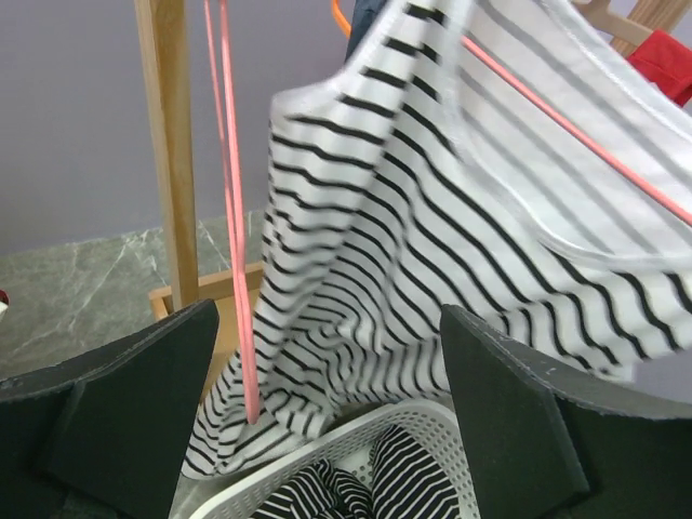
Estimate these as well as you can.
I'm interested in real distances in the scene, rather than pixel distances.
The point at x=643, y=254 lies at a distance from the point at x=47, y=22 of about 58.8cm.
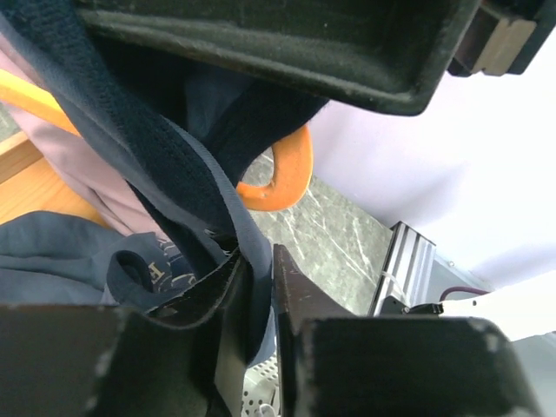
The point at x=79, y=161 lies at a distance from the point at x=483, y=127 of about 56.2cm.
